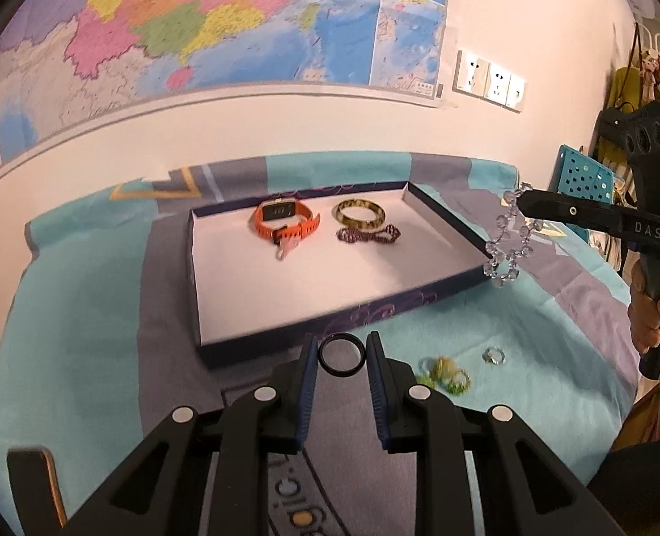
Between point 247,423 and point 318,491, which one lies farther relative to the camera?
point 318,491

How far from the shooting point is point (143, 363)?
16.6 centimetres

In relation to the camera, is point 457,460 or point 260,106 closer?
point 457,460

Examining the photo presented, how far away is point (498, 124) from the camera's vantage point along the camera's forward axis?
1.578 ft

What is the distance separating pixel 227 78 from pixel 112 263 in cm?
27.2

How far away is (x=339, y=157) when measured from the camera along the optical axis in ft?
1.333

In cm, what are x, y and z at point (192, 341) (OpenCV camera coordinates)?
(-10.7, 5.6, 18.8)

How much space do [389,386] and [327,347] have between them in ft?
0.164

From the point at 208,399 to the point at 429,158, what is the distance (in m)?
0.507

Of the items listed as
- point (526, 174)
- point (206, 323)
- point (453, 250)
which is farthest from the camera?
point (526, 174)

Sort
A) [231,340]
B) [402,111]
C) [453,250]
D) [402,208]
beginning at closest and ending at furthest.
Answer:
1. [231,340]
2. [453,250]
3. [402,208]
4. [402,111]

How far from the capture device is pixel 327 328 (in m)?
0.194

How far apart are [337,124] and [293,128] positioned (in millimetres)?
70

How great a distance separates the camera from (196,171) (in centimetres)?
33.4

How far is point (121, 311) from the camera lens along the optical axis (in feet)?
0.648

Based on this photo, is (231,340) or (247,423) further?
(231,340)

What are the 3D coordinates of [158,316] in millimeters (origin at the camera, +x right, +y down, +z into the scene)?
(-147, 41, 200)

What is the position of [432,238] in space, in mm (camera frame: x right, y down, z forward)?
(126, -37, 321)

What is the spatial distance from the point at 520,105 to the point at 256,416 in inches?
29.61

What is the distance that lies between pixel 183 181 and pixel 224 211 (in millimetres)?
106

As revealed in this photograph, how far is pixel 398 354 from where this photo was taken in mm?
198

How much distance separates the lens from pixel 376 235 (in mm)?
311

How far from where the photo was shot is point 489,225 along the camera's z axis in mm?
363
